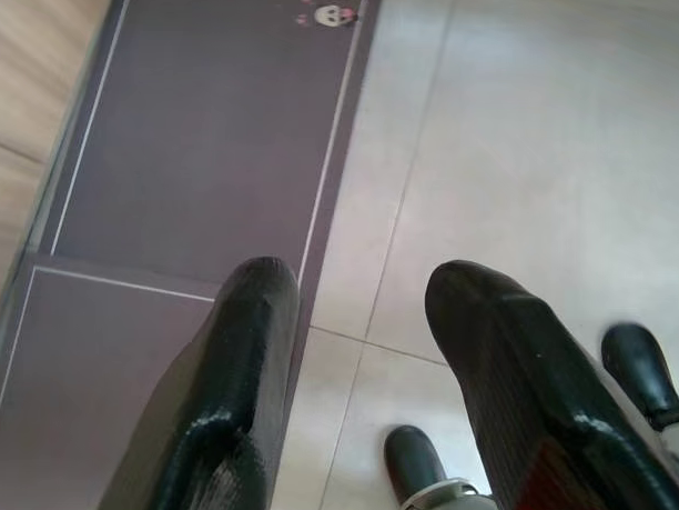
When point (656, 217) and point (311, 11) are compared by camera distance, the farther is point (311, 11).
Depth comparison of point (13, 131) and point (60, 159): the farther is point (60, 159).
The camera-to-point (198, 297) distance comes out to 67.4cm.
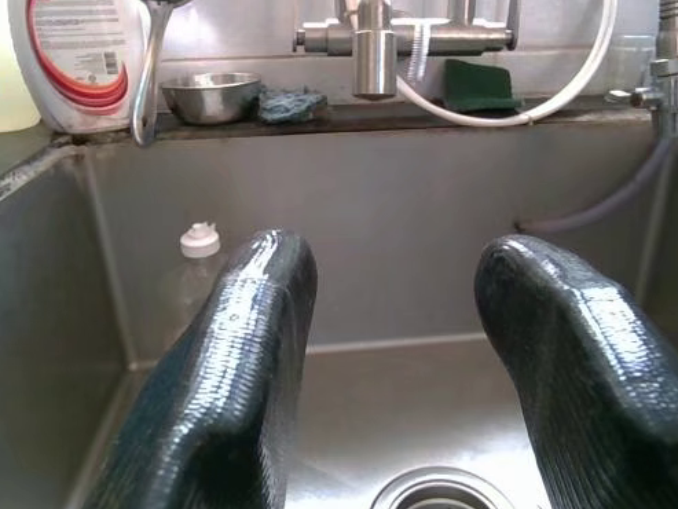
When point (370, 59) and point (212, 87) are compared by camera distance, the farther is point (212, 87).
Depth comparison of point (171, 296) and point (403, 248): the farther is point (403, 248).
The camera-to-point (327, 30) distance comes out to 43.5cm.
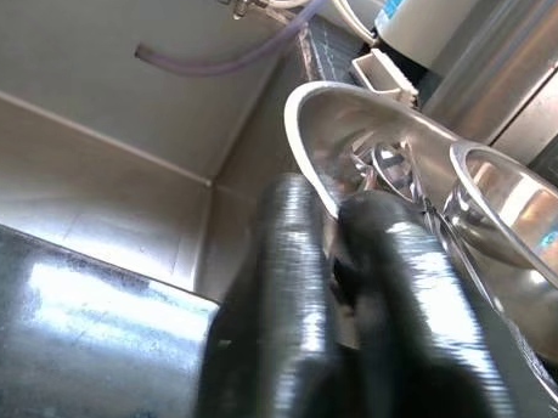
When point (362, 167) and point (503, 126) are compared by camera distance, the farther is point (503, 126).
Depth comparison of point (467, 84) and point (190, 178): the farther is point (190, 178).
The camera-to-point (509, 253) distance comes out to 17.5cm.
